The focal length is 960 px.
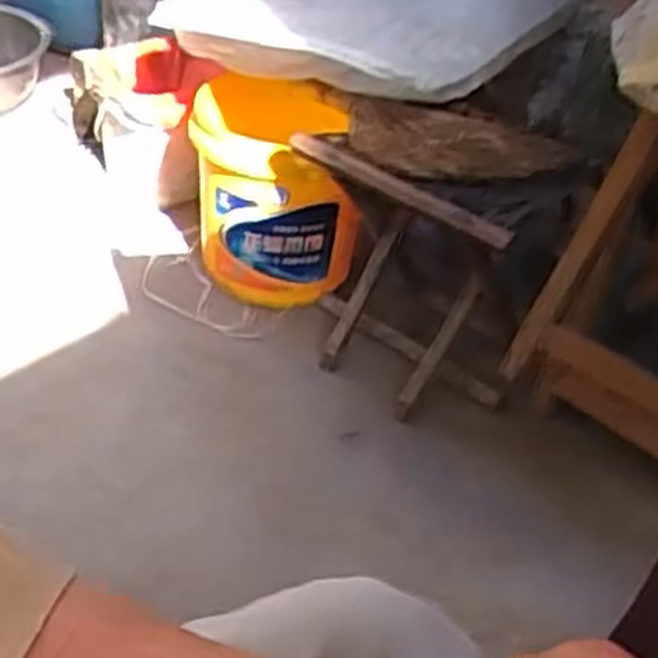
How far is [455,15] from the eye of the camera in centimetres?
119.6

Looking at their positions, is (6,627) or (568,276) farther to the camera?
(568,276)

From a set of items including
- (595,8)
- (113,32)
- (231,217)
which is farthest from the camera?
(113,32)

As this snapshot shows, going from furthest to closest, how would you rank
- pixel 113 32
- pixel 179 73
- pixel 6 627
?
pixel 113 32
pixel 179 73
pixel 6 627

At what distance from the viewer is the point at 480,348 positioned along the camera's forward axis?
139.4cm

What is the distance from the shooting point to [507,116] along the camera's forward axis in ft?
4.616

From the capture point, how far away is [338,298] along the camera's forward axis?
1.429 m

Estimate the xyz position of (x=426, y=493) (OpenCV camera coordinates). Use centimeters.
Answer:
(12.0, 20.5, 119.3)

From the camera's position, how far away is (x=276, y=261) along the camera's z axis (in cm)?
141.1

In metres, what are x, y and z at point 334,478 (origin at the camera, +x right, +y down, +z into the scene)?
(0.006, 0.190, 1.211)

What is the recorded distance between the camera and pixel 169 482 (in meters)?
1.209

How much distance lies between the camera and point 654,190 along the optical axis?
1.135 m

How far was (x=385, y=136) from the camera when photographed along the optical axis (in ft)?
4.084

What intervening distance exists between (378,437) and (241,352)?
24.4 cm

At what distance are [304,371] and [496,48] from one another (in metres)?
0.480

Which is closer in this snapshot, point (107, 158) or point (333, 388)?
point (333, 388)

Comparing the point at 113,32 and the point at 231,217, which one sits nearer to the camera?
the point at 231,217

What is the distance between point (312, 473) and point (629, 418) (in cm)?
39.5

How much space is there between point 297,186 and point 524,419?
43.7cm

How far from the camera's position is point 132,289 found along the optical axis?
145.6cm

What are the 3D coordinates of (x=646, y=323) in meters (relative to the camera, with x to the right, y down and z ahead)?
(0.441, -0.005, 1.392)

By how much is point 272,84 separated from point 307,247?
0.233 meters

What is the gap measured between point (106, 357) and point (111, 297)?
53.9cm
